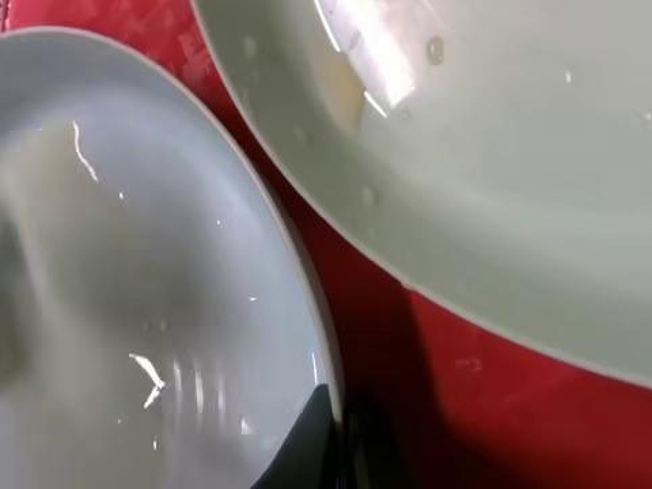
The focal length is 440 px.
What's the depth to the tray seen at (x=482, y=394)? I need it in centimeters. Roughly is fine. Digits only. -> 9
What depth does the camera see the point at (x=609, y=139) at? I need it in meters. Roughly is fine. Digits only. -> 0.07
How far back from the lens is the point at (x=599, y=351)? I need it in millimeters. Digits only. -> 64
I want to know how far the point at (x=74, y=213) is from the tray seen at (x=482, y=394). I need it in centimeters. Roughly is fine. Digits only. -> 12
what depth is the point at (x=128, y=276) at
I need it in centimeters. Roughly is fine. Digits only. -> 13
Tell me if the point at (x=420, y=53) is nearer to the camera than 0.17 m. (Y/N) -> Y
